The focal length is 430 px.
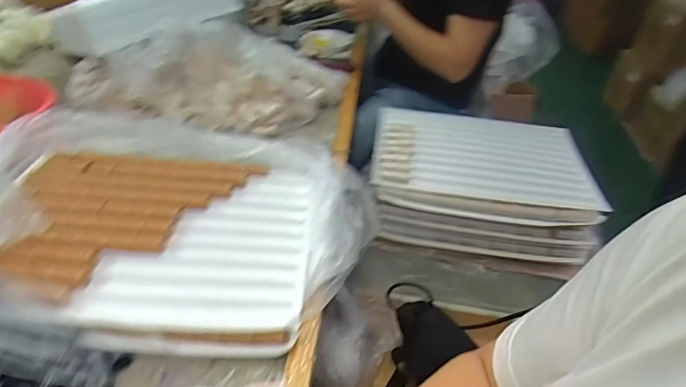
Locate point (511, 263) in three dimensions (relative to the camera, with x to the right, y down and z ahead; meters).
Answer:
(0.357, 0.148, 0.910)

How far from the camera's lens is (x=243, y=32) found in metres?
0.841

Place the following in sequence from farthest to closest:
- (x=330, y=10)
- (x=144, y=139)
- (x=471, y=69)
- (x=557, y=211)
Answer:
1. (x=330, y=10)
2. (x=471, y=69)
3. (x=557, y=211)
4. (x=144, y=139)

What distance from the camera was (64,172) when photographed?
0.640m

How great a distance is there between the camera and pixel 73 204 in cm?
59.0

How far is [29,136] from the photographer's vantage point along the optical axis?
65.4 centimetres

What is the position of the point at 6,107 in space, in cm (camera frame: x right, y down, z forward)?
(-64.7, -16.5, 82.5)

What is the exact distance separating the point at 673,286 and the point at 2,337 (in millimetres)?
537

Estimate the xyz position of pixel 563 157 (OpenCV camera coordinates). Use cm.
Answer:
(48.9, -8.0, 95.4)

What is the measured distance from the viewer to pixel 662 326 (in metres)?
0.204

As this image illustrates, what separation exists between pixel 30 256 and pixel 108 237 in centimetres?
8.5

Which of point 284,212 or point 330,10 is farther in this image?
point 330,10

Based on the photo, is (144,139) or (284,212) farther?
(144,139)

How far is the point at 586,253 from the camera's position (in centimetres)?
88.4

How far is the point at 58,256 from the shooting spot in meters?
0.519

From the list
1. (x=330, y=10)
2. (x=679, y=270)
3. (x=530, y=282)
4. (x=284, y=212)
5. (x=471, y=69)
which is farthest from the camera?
(x=330, y=10)

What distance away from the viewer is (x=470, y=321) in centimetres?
102.9

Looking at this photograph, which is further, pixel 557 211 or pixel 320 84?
pixel 320 84

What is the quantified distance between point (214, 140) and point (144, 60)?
0.193 metres

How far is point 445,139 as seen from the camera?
98.5 cm

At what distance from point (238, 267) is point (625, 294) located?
1.389 feet

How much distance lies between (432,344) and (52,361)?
551 millimetres

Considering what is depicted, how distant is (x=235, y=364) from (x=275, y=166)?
329mm
